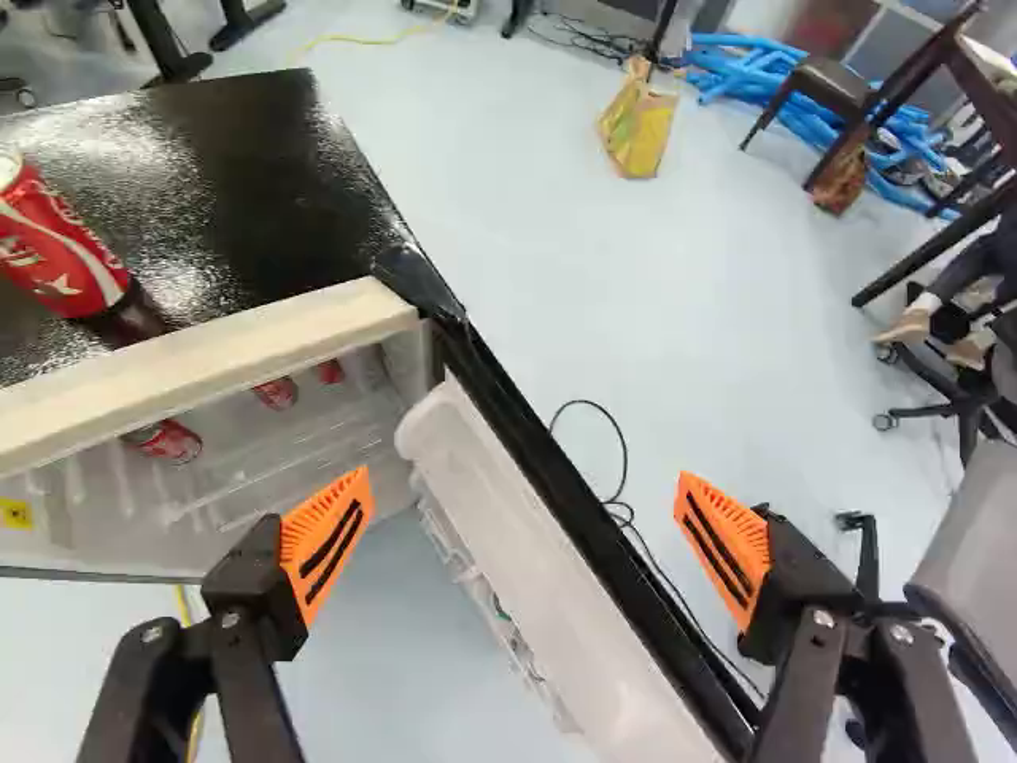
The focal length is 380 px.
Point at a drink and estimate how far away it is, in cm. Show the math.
Pixel: (167, 441)
Endpoints: (152, 457), (174, 422)
Size in pixels = √((174 − 152)² + (457 − 422)²) = 41 px
True size ≈ 5.8 cm
Depth = focal length × true size ÷ size in pixels = 380 × 5.8 ÷ 41 = 53.8 cm
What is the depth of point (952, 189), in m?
2.301
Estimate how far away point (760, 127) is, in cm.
217.9
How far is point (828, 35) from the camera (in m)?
2.414
